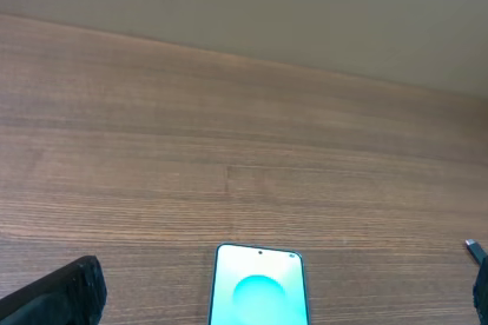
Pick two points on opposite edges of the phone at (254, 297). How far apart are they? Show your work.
Actual size ≈ 6.8 cm
Opposite edges: (211, 297), (307, 297)
Apparent size = 307 − 211 = 96 px
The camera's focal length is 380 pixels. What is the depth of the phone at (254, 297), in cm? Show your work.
Distance from the camera = focal length × actual size ÷ apparent size = 380 × 6.8 ÷ 96 = 26.9 cm
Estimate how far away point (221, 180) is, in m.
0.367
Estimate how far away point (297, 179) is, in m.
0.402
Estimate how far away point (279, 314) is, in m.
0.261
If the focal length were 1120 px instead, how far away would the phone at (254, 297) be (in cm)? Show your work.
Distance from the camera = focal length × actual size ÷ apparent size = 1120 × 6.8 ÷ 96 = 79.3 cm
